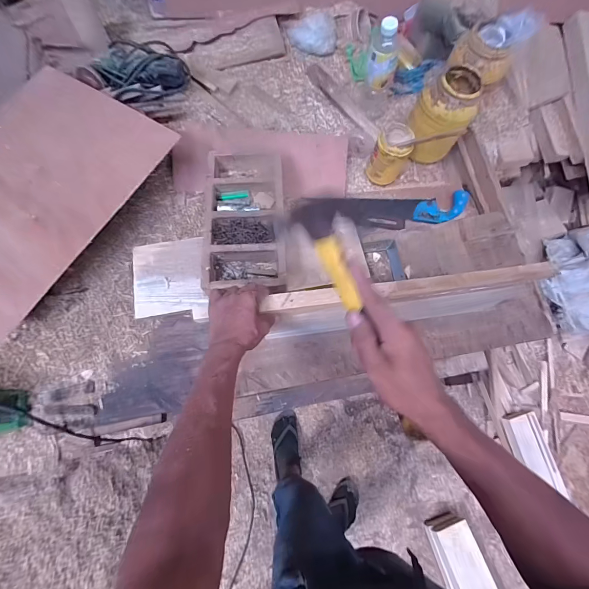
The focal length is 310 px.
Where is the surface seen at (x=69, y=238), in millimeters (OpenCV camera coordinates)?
(-465, -115, 651)

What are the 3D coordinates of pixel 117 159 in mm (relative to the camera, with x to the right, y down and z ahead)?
(-394, -300, 702)

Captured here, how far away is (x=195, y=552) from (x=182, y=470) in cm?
6.8

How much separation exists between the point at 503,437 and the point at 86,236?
5.242 feet

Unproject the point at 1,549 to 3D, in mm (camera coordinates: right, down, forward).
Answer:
(-704, 613, 754)

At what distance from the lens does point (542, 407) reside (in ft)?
4.389

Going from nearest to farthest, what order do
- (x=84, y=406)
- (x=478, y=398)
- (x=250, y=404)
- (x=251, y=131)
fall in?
(x=84, y=406) < (x=251, y=131) < (x=250, y=404) < (x=478, y=398)

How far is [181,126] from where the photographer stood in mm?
799

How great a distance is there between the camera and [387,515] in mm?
1244

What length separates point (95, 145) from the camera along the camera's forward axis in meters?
0.710

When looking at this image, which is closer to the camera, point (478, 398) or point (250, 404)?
point (250, 404)

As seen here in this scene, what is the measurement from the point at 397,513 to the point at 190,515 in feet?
4.229

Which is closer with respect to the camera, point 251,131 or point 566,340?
point 251,131

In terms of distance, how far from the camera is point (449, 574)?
1103 millimetres

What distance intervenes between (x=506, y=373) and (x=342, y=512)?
2.921ft

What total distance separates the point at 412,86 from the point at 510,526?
1.087 metres

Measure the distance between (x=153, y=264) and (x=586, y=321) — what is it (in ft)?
4.852

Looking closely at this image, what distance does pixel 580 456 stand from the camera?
1312 mm

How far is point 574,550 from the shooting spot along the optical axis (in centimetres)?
27.3

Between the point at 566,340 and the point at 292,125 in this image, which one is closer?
the point at 292,125

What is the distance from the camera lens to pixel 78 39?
80.9cm

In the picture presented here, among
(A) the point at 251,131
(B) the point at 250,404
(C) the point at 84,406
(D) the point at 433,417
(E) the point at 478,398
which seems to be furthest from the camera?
(E) the point at 478,398

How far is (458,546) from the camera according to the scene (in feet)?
3.611
